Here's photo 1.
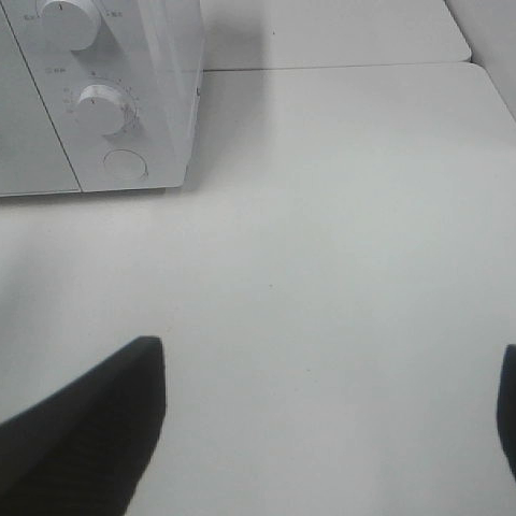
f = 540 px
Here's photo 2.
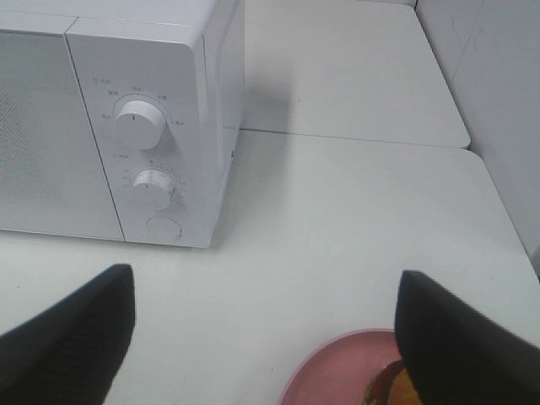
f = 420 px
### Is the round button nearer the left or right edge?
left

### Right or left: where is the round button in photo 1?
left

